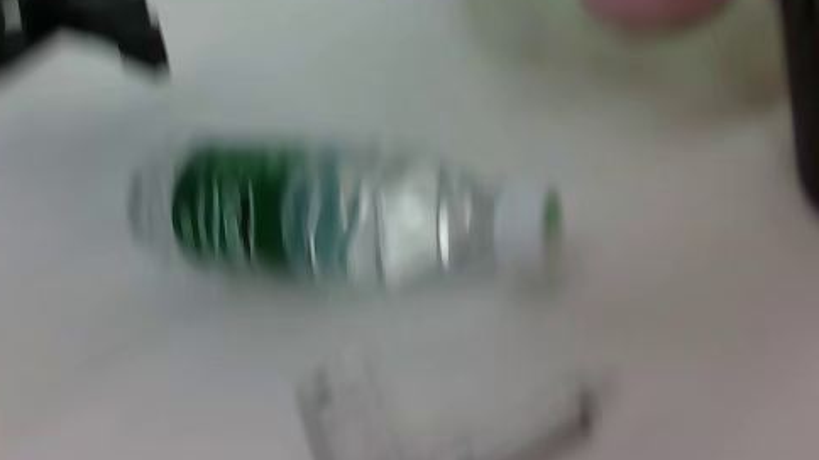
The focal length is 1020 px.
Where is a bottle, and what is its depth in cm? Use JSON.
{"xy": [362, 215], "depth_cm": 38.1}
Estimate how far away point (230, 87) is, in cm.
55.5
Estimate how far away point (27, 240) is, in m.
0.52
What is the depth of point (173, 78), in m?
0.58
